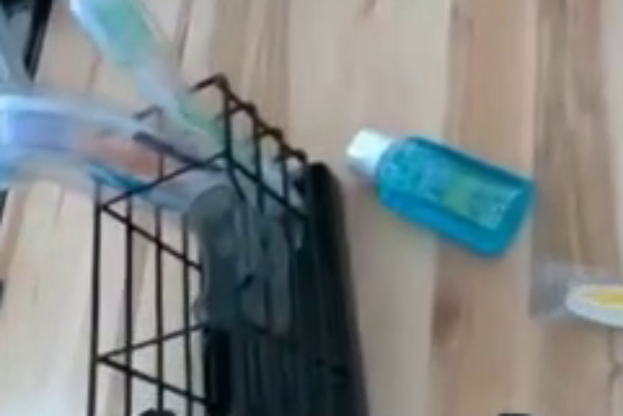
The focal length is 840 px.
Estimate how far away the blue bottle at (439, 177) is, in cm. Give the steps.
Actual span ≈ 3.6 cm
Opposite edges: (421, 222), (451, 148)
Span in pixels = √((451 − 421)² + (222 − 148)²) = 80 px
Distance from the camera = focal length × actual span ÷ span in pixels = 840 × 3.6 ÷ 80 = 37.8 cm
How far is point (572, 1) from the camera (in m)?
0.39
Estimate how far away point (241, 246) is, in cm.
32.8
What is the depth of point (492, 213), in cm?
35.6
